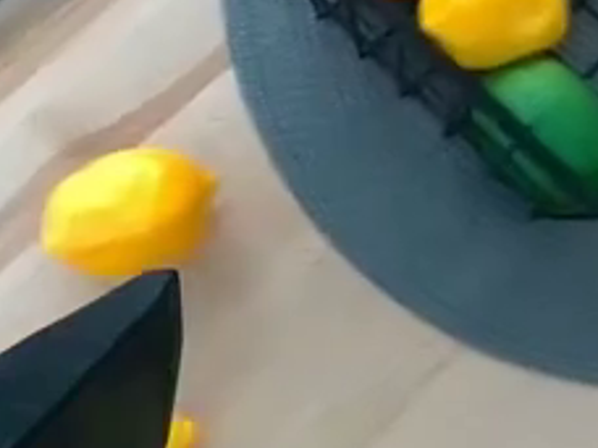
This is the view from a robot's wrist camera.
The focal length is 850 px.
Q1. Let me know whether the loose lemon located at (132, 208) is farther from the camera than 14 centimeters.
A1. Yes.

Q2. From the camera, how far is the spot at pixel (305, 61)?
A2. Roughly 37.3 centimeters.

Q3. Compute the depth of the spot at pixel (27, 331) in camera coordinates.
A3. Roughly 35.6 centimeters.

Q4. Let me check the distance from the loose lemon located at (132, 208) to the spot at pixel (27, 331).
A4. Roughly 7.6 centimeters.

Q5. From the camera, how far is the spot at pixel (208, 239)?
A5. Roughly 36.0 centimeters.

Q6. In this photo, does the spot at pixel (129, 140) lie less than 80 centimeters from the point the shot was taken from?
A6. Yes.

